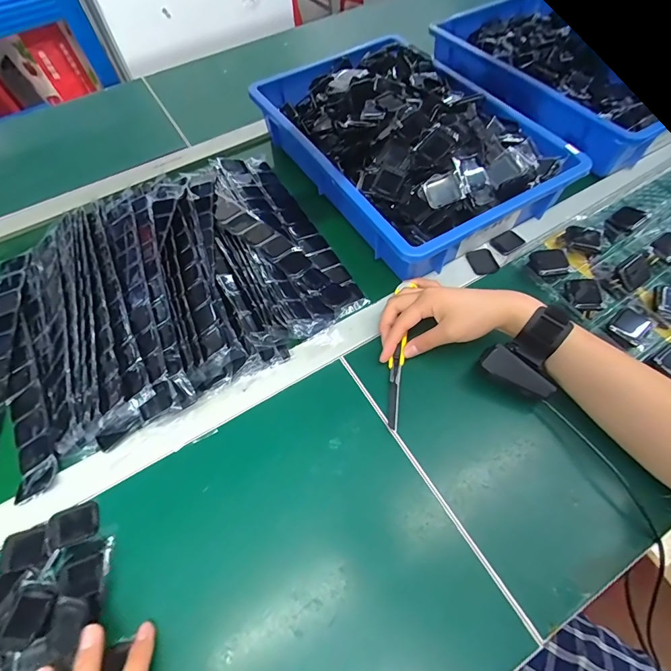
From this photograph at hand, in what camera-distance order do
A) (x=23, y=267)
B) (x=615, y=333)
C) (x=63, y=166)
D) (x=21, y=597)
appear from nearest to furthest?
1. (x=21, y=597)
2. (x=615, y=333)
3. (x=23, y=267)
4. (x=63, y=166)

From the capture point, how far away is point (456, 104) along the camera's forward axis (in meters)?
0.525

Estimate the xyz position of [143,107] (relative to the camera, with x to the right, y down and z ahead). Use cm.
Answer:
(-40.2, -47.9, 80.8)

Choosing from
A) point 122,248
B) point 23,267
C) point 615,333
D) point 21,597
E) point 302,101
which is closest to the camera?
point 21,597

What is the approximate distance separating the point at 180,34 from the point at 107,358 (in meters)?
1.153

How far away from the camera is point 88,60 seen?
3.729 ft

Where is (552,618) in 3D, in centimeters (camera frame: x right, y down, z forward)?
(17.3, 22.5, 30.7)

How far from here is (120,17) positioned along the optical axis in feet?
3.287

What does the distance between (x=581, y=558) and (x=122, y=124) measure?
103.1 cm

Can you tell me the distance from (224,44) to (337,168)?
101.6 centimetres

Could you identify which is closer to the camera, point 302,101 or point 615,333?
point 615,333

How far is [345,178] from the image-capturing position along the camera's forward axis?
1.602 ft

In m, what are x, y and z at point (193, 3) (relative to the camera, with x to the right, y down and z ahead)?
(-0.395, -0.926, 1.072)

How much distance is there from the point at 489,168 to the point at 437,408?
30.1 cm

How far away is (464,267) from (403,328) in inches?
5.73

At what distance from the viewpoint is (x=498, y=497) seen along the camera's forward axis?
358mm

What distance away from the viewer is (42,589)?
0.326 m

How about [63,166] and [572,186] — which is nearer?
[572,186]

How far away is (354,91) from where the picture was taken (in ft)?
1.758

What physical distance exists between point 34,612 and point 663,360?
24.63 inches

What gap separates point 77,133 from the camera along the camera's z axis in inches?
30.72

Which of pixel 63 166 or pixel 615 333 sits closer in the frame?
pixel 615 333

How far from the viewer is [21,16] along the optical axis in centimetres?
98.6
